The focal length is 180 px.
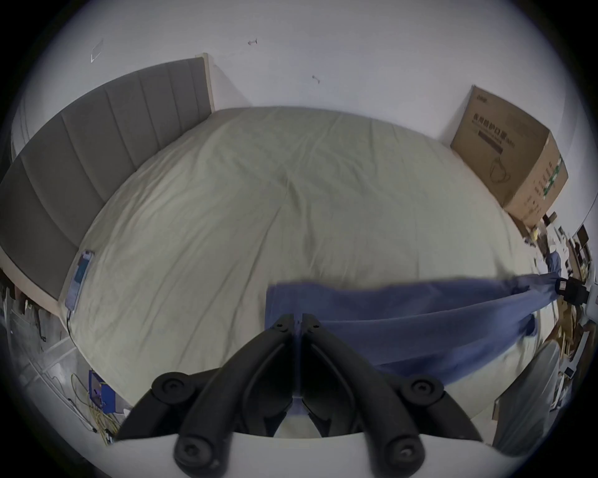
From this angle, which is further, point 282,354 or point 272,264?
point 272,264

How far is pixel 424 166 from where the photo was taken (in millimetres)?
467

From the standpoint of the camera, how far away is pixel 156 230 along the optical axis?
0.258 m

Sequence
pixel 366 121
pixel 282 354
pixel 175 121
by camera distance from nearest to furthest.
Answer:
pixel 282 354, pixel 175 121, pixel 366 121

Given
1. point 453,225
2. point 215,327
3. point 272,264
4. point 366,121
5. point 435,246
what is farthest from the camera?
point 366,121

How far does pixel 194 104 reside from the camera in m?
0.594

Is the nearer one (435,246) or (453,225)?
(435,246)

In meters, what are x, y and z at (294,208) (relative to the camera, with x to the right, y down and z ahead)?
(-0.008, -0.054, 0.300)

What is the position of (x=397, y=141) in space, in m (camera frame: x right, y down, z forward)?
(0.391, -0.393, 0.569)

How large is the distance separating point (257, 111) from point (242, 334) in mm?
928

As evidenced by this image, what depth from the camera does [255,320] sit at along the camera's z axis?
0.626ft

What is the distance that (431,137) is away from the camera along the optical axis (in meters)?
0.773

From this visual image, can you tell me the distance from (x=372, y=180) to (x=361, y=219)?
5.51 inches

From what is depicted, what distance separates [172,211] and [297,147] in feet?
1.155

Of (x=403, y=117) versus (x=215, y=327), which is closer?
(x=215, y=327)

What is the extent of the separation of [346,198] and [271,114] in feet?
2.054

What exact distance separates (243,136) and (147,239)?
423 mm

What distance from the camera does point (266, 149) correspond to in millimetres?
429

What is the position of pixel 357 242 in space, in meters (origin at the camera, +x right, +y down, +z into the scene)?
(0.090, 0.004, 0.265)

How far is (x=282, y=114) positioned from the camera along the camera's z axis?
0.666 metres

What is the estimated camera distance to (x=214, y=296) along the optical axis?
0.203 metres

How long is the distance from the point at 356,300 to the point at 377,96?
3.378 ft

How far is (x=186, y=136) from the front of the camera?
0.542 metres
